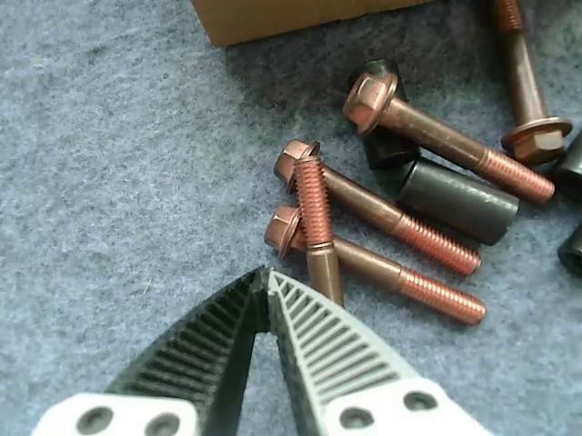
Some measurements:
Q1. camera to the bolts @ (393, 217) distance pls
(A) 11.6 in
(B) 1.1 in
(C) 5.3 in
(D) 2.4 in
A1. C

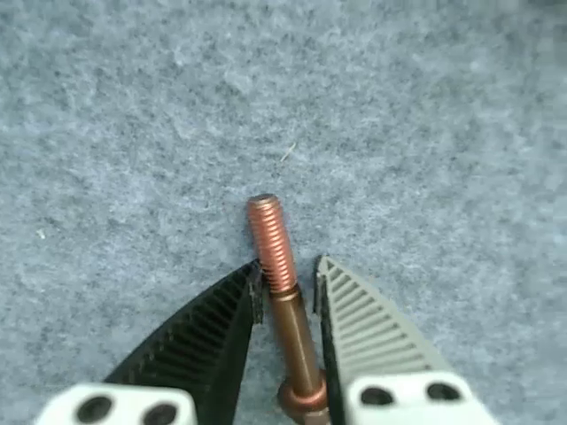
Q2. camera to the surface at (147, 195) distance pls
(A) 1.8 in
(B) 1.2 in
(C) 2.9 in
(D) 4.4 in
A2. D

